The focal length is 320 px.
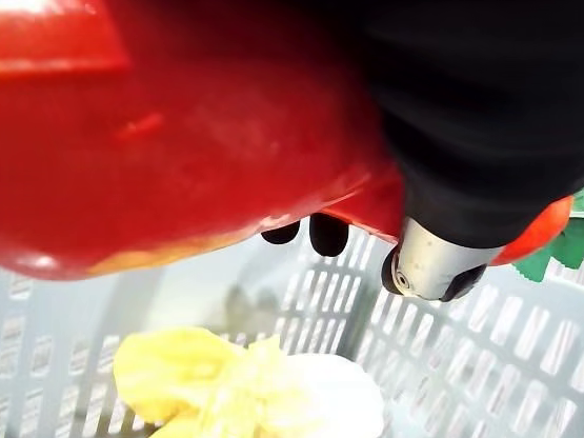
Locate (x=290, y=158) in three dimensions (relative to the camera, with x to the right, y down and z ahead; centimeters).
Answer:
(0.0, -1.4, 7.2)

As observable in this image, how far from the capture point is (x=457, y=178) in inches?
2.48

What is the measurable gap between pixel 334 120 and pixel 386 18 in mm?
26

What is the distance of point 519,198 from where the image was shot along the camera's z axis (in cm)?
6.1

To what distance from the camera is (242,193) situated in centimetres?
6.7

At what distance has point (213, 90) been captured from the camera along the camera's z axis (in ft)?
0.19

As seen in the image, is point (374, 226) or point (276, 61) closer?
point (276, 61)

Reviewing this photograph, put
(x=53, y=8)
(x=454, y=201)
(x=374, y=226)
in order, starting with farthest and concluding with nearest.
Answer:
(x=374, y=226) > (x=454, y=201) > (x=53, y=8)

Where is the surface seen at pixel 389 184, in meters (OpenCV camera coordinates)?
(0.028, -0.010, 0.090)

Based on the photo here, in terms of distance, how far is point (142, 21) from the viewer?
0.167 feet

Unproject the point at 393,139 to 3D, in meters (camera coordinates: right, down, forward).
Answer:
(0.023, -0.018, 0.071)

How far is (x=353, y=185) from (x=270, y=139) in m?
0.03

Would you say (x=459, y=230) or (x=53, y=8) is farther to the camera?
(x=459, y=230)

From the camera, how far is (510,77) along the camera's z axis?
0.149ft

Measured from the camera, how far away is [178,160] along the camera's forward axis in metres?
0.06

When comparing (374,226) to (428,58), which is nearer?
(428,58)

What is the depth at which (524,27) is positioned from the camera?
0.04 metres

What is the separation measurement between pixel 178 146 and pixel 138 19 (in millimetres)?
19

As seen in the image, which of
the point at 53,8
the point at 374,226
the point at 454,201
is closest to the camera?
the point at 53,8

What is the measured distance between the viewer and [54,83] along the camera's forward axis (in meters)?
0.05

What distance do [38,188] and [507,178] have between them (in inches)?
3.18

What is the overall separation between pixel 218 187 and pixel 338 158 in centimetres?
3.0

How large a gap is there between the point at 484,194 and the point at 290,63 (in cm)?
4.7
